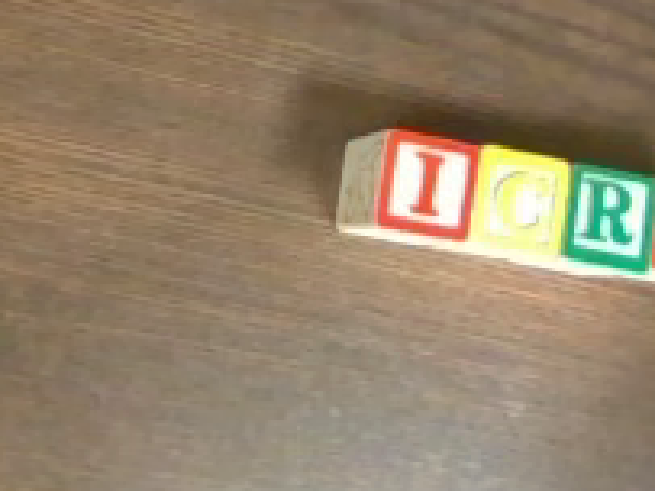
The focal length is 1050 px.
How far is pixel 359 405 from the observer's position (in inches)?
13.65

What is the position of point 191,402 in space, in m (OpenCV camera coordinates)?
(-0.043, 0.048, 0.326)

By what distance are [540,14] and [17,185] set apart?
0.609ft

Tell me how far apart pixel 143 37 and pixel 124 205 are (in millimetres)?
53

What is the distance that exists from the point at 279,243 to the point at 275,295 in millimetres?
16

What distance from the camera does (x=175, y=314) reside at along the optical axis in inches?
12.76

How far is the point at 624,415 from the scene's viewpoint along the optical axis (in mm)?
382

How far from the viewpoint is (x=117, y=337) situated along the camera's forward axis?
1.040 feet

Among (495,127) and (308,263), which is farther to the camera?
(495,127)

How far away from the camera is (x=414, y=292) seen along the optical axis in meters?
0.35

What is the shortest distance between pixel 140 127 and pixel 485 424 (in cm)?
14.9

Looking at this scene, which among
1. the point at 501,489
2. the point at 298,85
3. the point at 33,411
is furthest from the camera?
the point at 501,489

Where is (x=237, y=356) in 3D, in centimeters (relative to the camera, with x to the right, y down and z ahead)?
(-2.9, 3.5, 33.1)

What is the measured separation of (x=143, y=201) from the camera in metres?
0.32

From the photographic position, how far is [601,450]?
1.243ft

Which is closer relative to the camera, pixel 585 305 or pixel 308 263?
pixel 308 263

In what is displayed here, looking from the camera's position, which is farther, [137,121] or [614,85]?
[614,85]

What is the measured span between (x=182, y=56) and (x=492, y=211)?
0.10 meters

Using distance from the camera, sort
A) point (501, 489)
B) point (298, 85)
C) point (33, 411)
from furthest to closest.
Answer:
point (501, 489) → point (298, 85) → point (33, 411)

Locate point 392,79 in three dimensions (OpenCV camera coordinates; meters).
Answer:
(0.019, -0.054, 0.353)

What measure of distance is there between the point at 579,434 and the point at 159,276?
152 millimetres

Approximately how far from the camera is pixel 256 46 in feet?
1.10

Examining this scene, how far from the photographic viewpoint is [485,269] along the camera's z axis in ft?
1.20
